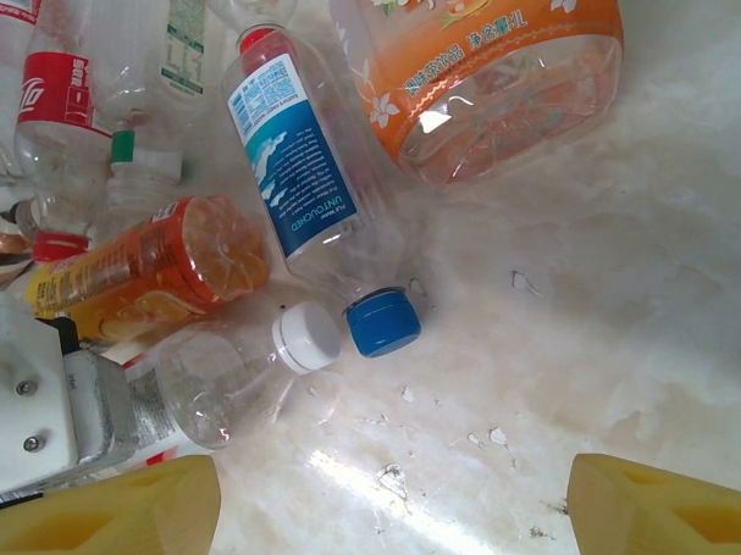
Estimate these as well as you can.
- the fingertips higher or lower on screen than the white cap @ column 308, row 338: Lower.
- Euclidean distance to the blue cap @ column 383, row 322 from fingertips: 117 millimeters.
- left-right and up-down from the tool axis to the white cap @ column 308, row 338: 38 millimeters left, 40 millimeters down.
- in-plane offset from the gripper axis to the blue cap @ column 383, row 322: 3 millimeters left, 28 millimeters down.
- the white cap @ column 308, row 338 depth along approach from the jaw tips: 121 millimeters.
